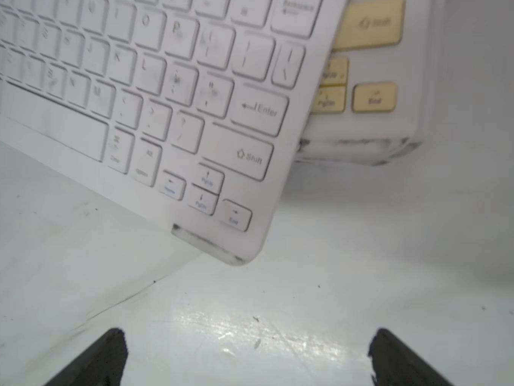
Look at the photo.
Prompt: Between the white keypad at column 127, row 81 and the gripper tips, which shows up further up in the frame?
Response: The white keypad at column 127, row 81

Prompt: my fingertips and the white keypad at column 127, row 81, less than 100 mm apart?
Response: No

